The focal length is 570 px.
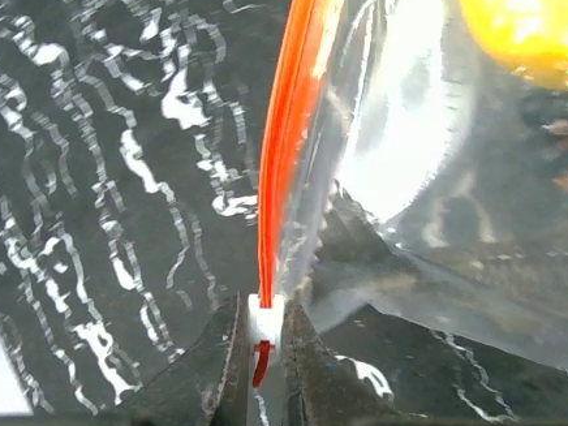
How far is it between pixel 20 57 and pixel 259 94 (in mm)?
227

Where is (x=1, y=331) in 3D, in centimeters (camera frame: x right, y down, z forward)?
(-24.0, 10.1, 46.9)

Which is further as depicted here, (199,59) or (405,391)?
(199,59)

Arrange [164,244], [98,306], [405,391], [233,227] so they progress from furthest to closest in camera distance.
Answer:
[98,306] > [164,244] > [233,227] > [405,391]

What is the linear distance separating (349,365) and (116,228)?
198 millimetres

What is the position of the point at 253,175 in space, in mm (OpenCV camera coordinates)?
(-20, -24, 365)

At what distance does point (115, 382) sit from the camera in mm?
415

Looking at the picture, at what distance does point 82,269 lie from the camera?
429 millimetres

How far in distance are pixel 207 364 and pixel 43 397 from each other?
414mm

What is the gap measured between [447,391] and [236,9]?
26.8 centimetres

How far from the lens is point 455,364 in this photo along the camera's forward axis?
0.31 meters

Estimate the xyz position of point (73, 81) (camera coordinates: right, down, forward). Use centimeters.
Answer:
(-16.1, -10.0, 43.2)

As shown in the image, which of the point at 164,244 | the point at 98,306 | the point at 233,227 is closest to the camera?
the point at 233,227

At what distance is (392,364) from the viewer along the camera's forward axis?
324 millimetres

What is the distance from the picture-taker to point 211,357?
0.10 metres

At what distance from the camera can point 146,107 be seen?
401mm

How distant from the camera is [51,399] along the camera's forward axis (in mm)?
443

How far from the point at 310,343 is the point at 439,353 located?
0.745 feet

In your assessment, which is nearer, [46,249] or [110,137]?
[110,137]

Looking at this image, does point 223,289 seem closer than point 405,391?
No

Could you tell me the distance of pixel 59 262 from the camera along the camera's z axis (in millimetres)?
439

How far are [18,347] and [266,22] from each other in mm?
329

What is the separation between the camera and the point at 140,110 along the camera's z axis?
40.4 centimetres
